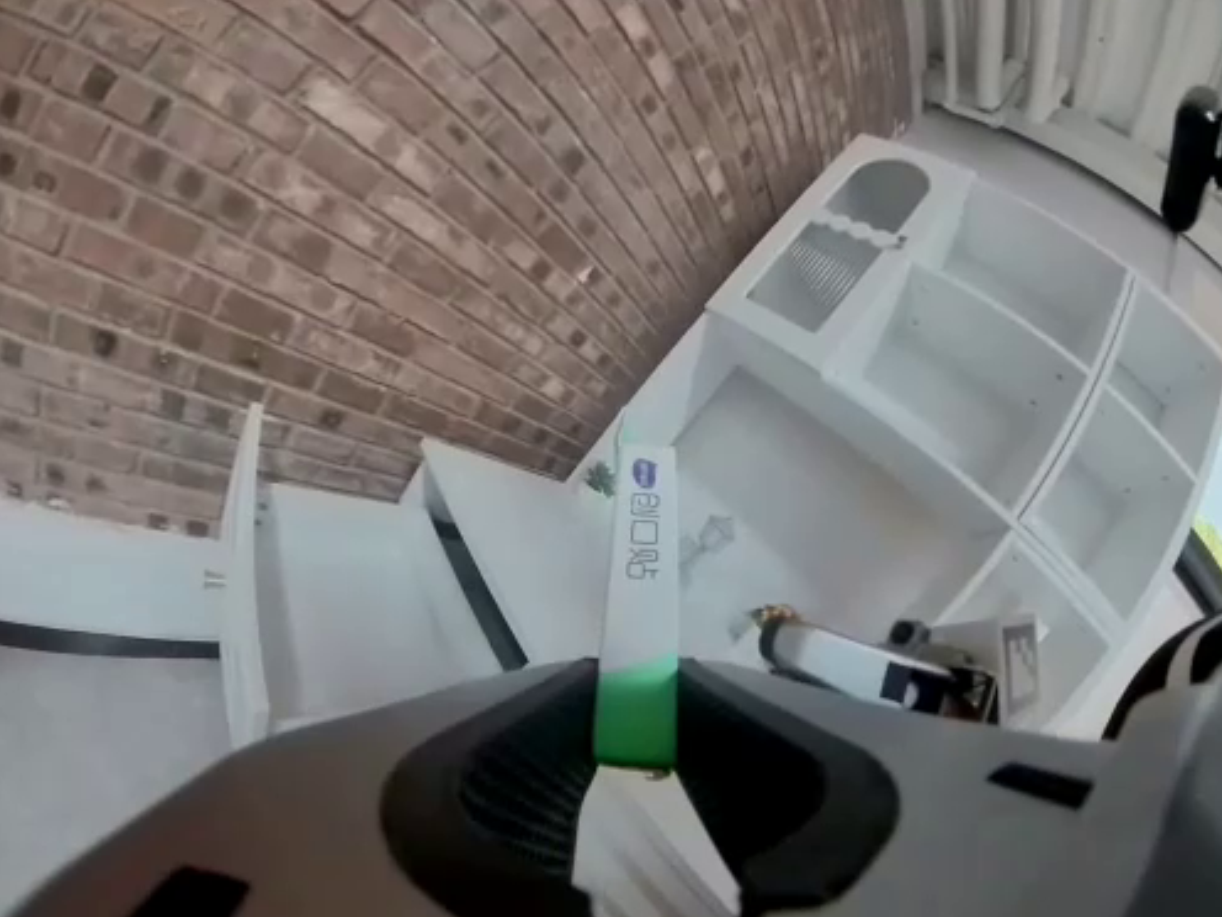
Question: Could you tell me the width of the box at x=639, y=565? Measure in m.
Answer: Probably around 0.020 m.

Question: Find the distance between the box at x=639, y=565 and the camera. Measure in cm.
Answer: Close to 10.9 cm.

